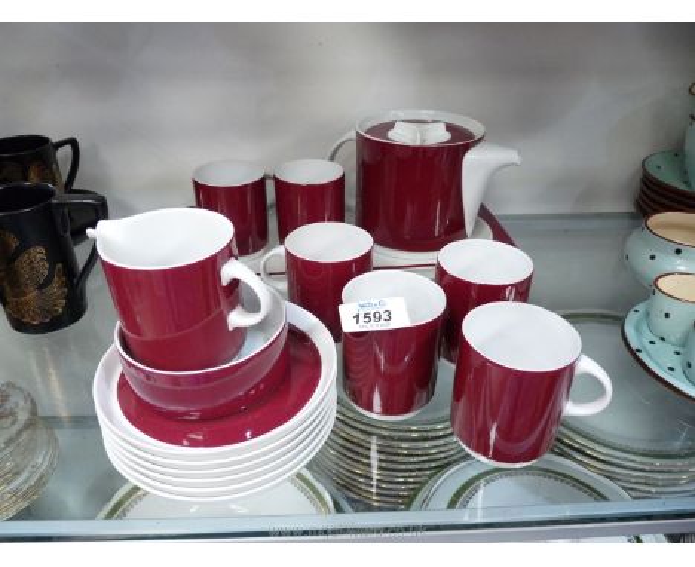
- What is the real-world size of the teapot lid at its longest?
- 11.3 centimetres
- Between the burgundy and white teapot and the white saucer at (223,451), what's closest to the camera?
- the white saucer
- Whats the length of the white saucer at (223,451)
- 16.4 centimetres
